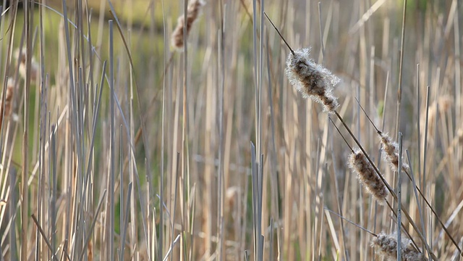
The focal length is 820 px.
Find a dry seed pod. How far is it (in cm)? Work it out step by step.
Location: (312, 79)
Edges: (289, 54), (336, 107)
Apparent size = √((336 − 289)² + (107 − 54)²) = 71 px
Actual size ≈ 14.0 cm
Depth = focal length × actual size ÷ apparent size = 820 × 14.0 ÷ 71 = 161.7 cm
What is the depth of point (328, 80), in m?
1.652
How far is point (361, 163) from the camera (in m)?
1.710
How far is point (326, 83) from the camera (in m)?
1.635
